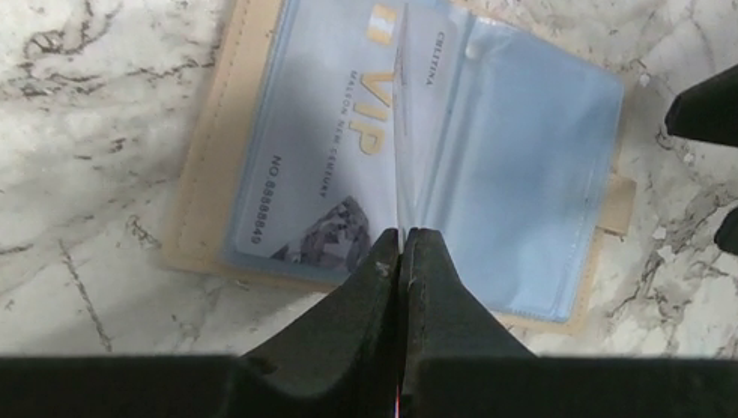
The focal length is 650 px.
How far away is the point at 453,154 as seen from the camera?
21.3cm

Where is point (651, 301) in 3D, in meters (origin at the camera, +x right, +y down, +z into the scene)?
(0.124, 0.041, 0.277)

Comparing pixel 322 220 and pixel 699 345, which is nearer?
pixel 322 220

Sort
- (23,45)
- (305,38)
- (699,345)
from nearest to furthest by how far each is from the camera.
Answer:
(23,45), (305,38), (699,345)

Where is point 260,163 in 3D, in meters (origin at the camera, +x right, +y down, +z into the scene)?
(-0.030, -0.013, 0.188)

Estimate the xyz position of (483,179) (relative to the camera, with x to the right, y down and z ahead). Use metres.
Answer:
(0.039, -0.010, 0.218)

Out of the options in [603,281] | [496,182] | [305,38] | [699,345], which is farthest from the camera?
[699,345]

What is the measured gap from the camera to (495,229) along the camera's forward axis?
8.78 inches

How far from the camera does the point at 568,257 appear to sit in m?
0.237

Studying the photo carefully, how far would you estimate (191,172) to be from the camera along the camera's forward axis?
0.181 meters

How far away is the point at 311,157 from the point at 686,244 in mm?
188

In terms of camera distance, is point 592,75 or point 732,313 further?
point 732,313

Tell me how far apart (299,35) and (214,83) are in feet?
0.091

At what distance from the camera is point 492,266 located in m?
0.224

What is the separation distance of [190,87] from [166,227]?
38 millimetres

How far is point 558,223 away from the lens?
23.3 centimetres

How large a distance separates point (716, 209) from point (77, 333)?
10.50 inches

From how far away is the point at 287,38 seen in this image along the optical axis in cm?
18.4

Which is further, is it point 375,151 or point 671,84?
point 671,84

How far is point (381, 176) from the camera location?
0.663ft

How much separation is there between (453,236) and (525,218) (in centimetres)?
3.0

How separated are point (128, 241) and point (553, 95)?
0.145 meters

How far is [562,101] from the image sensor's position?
0.745 ft
